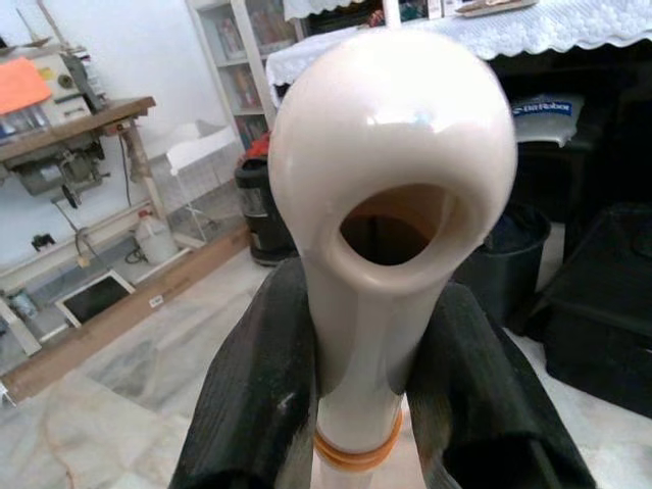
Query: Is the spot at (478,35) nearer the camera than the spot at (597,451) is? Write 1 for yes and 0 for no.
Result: 0
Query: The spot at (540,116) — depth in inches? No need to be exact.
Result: 40 inches from the camera.
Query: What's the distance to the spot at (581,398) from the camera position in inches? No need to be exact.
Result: I'd say 35 inches.
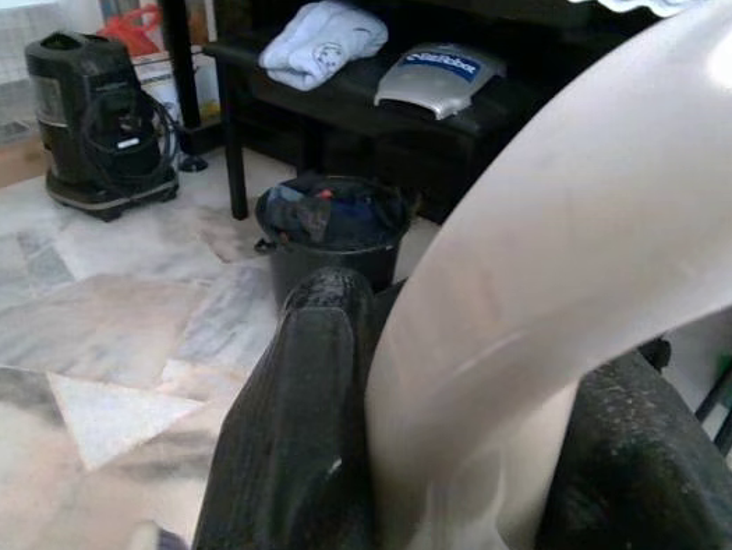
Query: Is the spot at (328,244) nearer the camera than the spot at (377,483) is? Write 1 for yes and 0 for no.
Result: 0
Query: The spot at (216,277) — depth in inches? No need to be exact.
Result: 50 inches from the camera.
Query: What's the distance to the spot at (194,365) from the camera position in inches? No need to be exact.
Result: I'd say 42 inches.
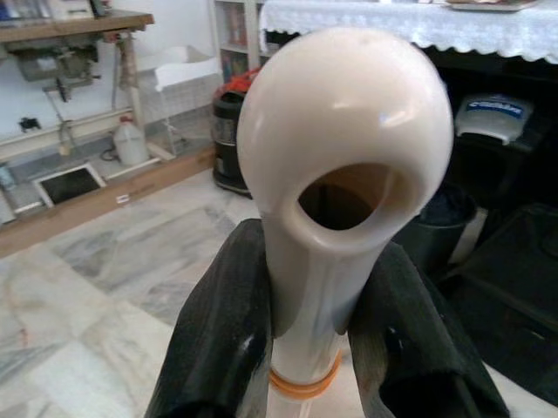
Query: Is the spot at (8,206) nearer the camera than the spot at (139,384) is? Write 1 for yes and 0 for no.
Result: 0
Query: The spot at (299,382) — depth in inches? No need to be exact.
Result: 4 inches from the camera.
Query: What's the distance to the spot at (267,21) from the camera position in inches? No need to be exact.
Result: I'd say 54 inches.
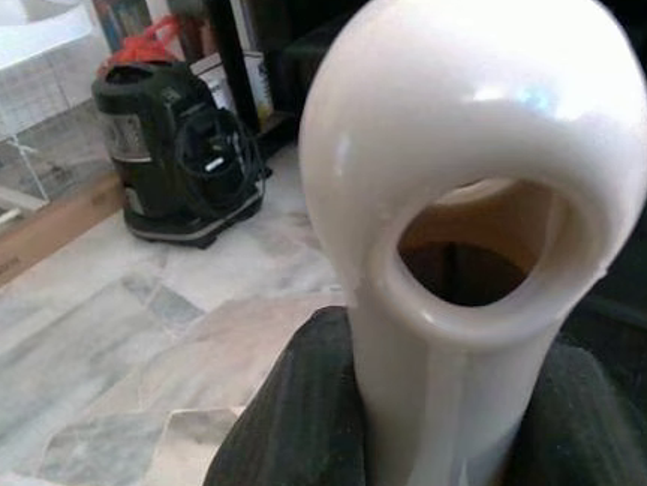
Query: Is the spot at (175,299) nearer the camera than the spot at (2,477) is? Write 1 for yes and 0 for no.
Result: 0
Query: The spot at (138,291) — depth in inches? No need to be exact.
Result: 55 inches from the camera.
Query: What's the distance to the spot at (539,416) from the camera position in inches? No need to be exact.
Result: I'd say 3 inches.
